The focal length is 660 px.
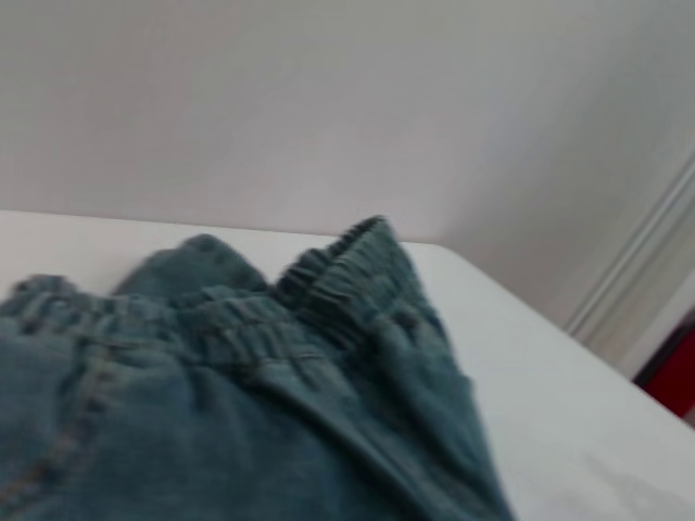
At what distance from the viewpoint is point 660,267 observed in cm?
198.9

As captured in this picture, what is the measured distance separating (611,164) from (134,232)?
747 mm

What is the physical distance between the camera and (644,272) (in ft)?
6.628

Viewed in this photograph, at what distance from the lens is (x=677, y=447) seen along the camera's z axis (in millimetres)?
507

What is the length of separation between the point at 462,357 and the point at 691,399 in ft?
6.851

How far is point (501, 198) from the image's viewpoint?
2.492 feet

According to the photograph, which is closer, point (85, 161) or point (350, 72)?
point (85, 161)

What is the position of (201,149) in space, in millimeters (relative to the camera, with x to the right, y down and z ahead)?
(-88, -73, 421)

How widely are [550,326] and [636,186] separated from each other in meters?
0.550

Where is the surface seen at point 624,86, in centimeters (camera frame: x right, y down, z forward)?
(34.4, -21.4, 80.6)

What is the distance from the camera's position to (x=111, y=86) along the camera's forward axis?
356mm

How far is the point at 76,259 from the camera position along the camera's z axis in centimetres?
34.2

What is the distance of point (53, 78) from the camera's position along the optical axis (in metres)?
0.333

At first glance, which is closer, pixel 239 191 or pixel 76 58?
pixel 76 58

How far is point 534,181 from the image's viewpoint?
2.614 ft

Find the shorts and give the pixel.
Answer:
(216, 423)

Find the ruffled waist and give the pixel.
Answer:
(326, 267)

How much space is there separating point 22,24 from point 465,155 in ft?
1.424

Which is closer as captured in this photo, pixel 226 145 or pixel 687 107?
pixel 226 145
